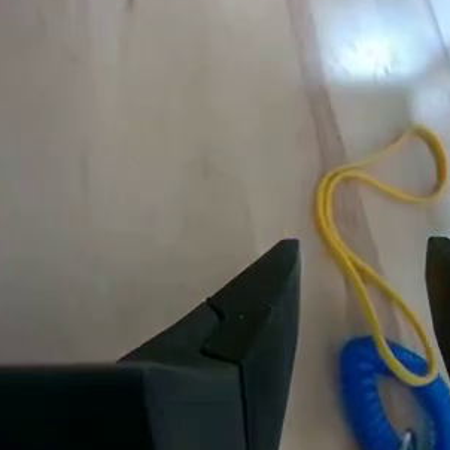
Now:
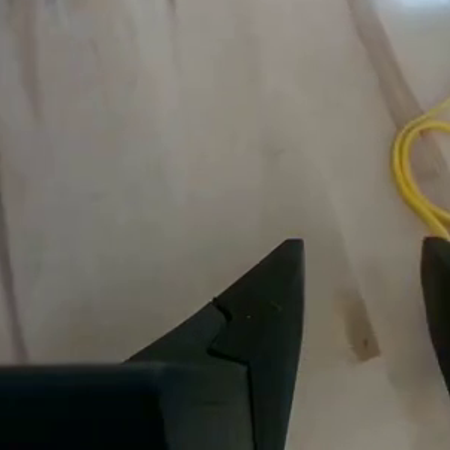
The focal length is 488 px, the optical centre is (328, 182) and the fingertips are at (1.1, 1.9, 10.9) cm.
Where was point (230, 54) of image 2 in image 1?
[179, 64]
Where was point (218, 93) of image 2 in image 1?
[160, 97]
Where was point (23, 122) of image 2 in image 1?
out of view
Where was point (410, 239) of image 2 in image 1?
[324, 278]
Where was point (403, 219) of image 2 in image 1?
[320, 258]
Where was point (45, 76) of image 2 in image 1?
out of view
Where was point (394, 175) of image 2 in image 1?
[316, 214]
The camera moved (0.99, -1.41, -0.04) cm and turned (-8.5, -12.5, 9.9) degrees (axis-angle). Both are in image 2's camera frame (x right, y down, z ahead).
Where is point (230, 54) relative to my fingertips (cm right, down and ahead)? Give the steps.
Same point in image 1: (179, 64)
Lens distortion: small
Corrected for the turn = (179, 64) rotated by (8.5, 12.5, -9.9) degrees = (262, 10)
Disparity in y = 10 - 54 = -44 px
Pixels from centre = 10 - 182 = -172 px
Depth = (focal length * move down - pixels from centre * move ahead) / disparity = (488 * (-1.41) - (-172) * (-0.04)) / (-44) = (-688.08 - 6.88) / (-44) = -694.96 / (-44) = 15.8 cm
Right of the camera = (x - centre x) * depth / focal length = (230 - 328) * 15.8 / 488 = -3.2 cm
Down from the camera = (y - centre y) * depth / focal length = (54 - 182) * 15.8 / 488 = -4.1 cm
Offset = (right, down, depth) - fingertips = (-3.2, -4.1, 15.8) - (1.1, 1.9, 10.9) = (-4.3, -6.0, 4.9) cm
Would closing now pinch that exact spot? no
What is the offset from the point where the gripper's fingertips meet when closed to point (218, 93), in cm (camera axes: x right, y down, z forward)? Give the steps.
Same point in image 1: (160, 97)
Lens distortion: small
Corrected for the turn = (160, 97) rotated by (8.5, 12.5, -9.9) degrees = (251, 48)
Disparity in y = 48 - 93 = -45 px
Pixels from centre = 48 - 182 = -134 px
Depth = (focal length * move down - pixels from centre * move ahead) / disparity = (488 * (-1.41) - (-134) * (-0.04)) / (-45) = (-688.08 - 5.36) / (-45) = -693.44 / (-45) = 15.4 cm
Right of the camera = (x - centre x) * depth / focal length = (218 - 328) * 15.4 / 488 = -3.5 cm
Down from the camera = (y - centre y) * depth / focal length = (93 - 182) * 15.4 / 488 = -2.8 cm
Offset = (right, down, depth) - fingertips = (-3.5, -2.8, 15.4) - (1.1, 1.9, 10.9) = (-4.6, -4.7, 4.5) cm
Would closing now pinch that exact spot? no
